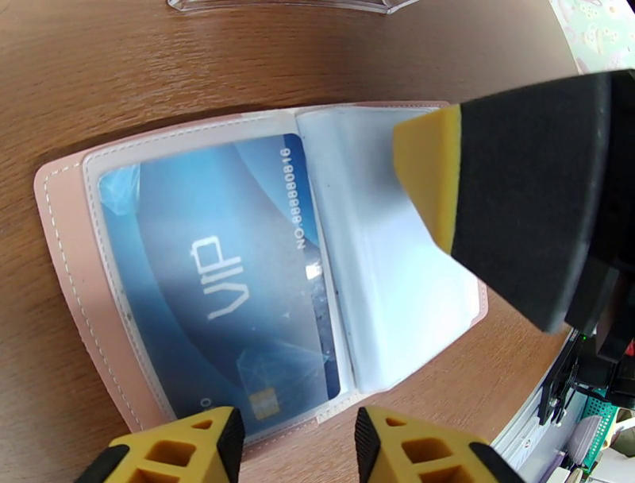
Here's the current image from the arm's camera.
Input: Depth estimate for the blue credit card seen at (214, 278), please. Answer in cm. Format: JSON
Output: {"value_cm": 8.2}
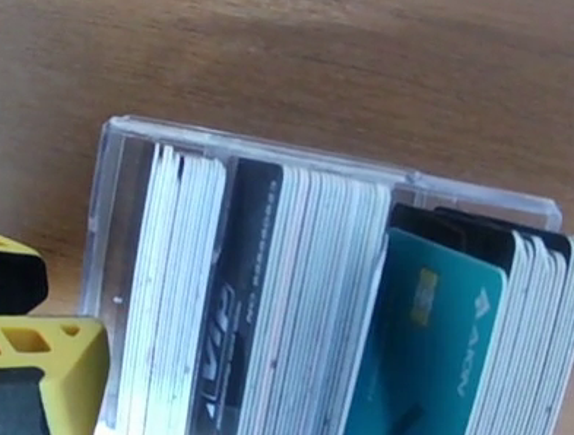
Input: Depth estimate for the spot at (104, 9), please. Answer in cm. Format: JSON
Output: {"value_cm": 18.4}
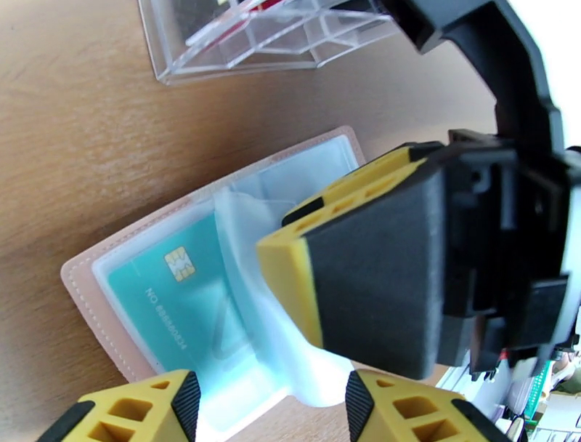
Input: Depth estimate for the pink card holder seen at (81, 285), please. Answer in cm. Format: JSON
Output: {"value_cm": 9.3}
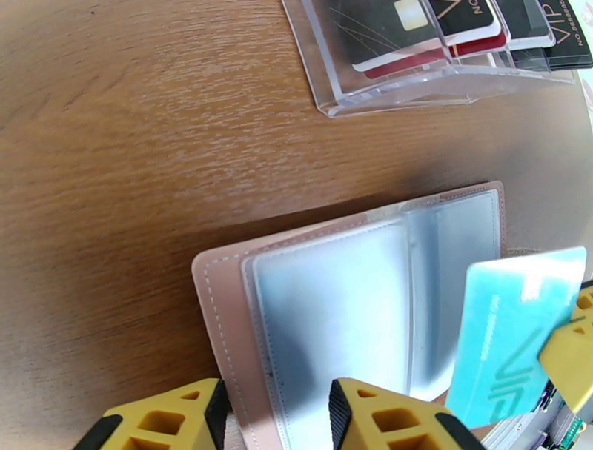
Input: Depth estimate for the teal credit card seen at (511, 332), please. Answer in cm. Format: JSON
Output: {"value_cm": 8.1}
